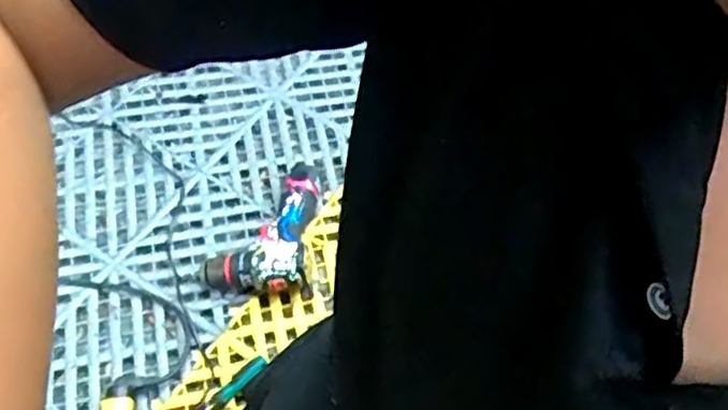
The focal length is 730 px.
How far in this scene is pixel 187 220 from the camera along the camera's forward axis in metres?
1.116

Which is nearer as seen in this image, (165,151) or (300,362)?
(300,362)

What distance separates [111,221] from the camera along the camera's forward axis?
3.620 feet

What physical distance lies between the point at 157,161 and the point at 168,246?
0.163m

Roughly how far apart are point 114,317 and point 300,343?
1.516 feet

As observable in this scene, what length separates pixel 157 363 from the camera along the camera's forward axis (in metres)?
0.981

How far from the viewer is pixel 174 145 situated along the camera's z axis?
117.8 centimetres

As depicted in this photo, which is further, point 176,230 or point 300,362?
point 176,230

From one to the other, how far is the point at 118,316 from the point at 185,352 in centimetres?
11.2

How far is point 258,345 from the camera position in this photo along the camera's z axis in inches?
39.93

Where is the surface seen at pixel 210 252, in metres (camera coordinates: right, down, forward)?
(-0.230, 0.072, 1.090)

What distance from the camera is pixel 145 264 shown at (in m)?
1.066

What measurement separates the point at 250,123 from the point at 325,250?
0.269 m

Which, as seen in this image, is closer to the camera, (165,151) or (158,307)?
(158,307)

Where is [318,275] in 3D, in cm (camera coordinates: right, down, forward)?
(-6.7, 10.4, 106.8)

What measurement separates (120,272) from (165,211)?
122 mm

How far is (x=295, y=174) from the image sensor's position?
1.133 metres

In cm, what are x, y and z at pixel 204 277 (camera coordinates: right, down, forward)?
(-23.3, 10.6, 106.0)

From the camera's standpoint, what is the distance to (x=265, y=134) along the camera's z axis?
3.964 ft

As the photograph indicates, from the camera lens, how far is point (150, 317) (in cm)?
102.6

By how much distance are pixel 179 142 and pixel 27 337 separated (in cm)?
102.8

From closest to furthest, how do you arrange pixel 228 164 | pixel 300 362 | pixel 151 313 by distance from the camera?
pixel 300 362 < pixel 151 313 < pixel 228 164

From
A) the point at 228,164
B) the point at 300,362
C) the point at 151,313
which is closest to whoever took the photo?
the point at 300,362
